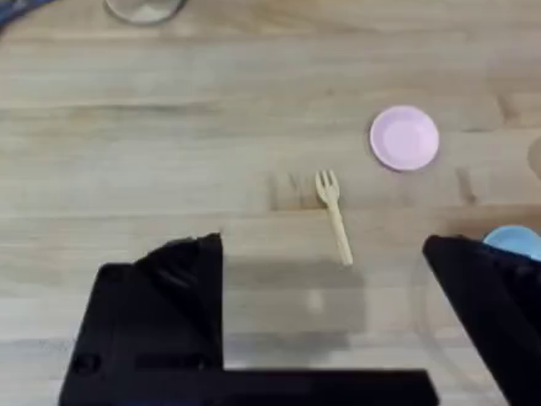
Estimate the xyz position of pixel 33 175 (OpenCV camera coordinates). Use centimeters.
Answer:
(-27.7, -3.3, 50.0)

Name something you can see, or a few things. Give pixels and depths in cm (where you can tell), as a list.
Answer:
- pink plate (405, 137): 54.9 cm
- pale wooden fork (333, 214): 52.4 cm
- light blue plate (518, 242)

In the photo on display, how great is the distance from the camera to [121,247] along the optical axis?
49.3cm

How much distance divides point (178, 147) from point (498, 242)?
1.242 feet

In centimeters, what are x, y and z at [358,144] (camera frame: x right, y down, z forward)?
(10.3, -6.9, 54.6)

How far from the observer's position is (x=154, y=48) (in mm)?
547

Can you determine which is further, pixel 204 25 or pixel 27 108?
pixel 204 25

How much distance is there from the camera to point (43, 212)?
492 mm

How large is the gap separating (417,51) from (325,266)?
0.292 meters

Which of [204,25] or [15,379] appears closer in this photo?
[15,379]

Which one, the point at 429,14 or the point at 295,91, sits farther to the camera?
the point at 429,14

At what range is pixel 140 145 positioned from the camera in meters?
0.520

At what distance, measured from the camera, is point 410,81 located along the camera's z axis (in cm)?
56.9

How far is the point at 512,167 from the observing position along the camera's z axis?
1.829 feet

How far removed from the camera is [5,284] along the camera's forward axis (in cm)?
47.1

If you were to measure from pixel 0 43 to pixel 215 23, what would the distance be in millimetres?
270

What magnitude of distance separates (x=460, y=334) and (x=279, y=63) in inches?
14.73

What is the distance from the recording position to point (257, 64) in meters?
0.556
